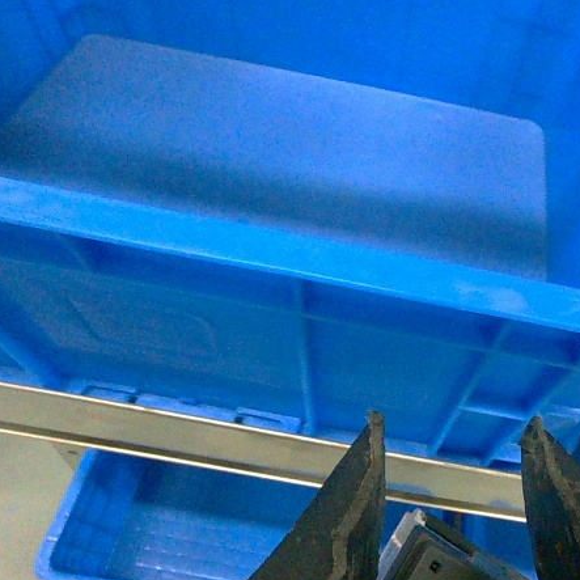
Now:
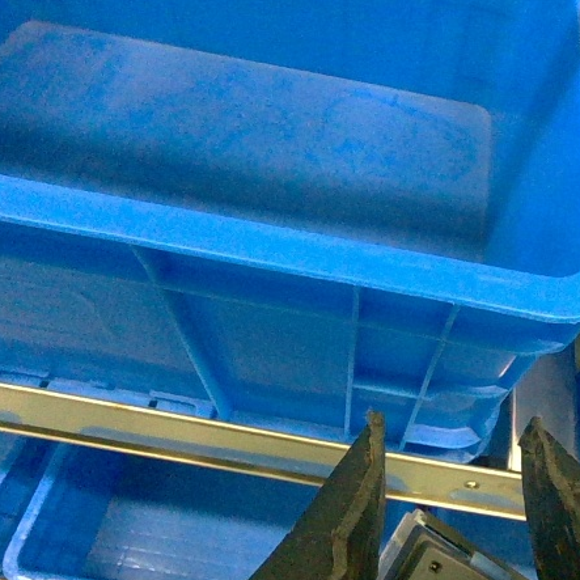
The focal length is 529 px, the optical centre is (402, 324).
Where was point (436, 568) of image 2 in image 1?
moved
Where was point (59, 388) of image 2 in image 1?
[147, 403]
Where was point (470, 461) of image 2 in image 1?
hidden
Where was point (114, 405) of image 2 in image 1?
[205, 419]
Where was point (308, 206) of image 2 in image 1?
[370, 219]
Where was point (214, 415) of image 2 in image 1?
[299, 431]
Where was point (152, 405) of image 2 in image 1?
[238, 420]
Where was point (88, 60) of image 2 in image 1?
[148, 74]
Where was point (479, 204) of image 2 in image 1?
[539, 219]
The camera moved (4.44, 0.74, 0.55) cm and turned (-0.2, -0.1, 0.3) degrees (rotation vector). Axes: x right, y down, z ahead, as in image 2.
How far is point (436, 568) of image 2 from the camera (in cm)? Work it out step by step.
Match in image 1: it moved, so can't triangulate
Estimated depth ≈ 9.7 cm
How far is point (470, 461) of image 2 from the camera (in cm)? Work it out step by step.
Match in image 1: hidden, so can't triangulate
Estimated depth ≈ 27.2 cm
